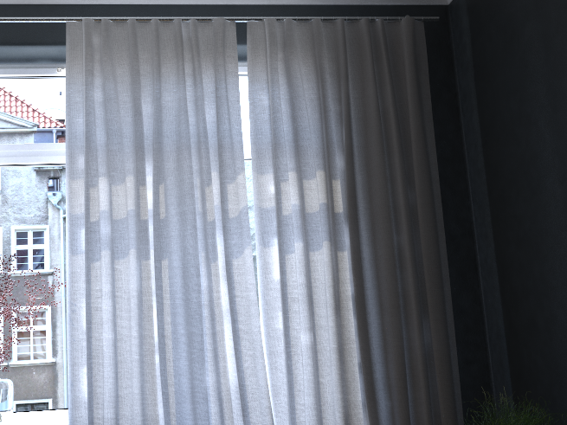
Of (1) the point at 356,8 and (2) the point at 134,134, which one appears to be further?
(1) the point at 356,8

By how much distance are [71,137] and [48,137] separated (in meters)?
0.43

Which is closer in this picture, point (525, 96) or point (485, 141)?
point (525, 96)

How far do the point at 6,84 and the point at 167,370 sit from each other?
1758 millimetres

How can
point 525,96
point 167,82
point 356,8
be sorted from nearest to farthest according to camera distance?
point 525,96
point 167,82
point 356,8

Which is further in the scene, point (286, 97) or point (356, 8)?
point (356, 8)

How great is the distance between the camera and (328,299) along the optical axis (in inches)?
145

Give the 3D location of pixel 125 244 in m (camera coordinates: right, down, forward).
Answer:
(-0.73, 0.15, 3.51)

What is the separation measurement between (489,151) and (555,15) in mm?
817

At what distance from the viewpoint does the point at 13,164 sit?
389 cm

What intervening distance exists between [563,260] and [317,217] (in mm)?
1104

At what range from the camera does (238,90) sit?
12.5 feet

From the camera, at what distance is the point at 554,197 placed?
3.30 meters

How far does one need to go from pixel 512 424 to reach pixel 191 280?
1.48 metres

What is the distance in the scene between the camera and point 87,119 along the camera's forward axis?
11.7ft

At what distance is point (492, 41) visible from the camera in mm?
3797

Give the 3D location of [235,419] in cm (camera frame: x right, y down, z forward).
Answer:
(-22, 93, 347)

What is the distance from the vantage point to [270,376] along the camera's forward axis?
355 centimetres

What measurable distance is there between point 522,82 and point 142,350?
2.10 metres

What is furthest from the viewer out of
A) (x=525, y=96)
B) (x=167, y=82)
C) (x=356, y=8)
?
(x=356, y=8)

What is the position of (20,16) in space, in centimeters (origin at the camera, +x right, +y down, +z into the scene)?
(-134, -100, 383)

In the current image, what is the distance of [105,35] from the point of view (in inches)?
144

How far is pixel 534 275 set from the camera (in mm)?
3489
